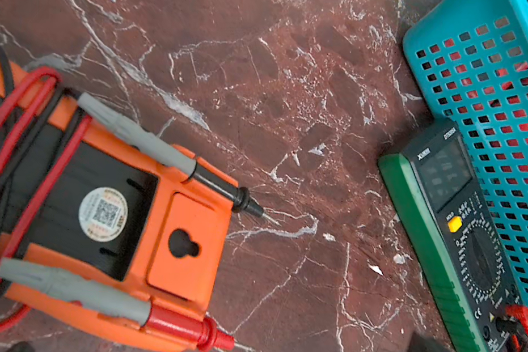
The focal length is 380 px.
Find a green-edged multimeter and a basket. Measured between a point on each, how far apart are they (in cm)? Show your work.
Green-edged multimeter: at (431, 179), depth ≈ 29.2 cm
Basket: at (484, 68), depth ≈ 28.6 cm
Difference in the image plane ≈ 8.7 cm
Depth difference = 29.2 - 28.6 = 0.6 cm
Distance = √(difference in the image plane² + depth difference²) = √(8.7² + 0.6²) = 8.7 cm
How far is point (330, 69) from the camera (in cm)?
29.6
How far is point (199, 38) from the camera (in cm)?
24.1
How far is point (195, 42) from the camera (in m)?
0.239
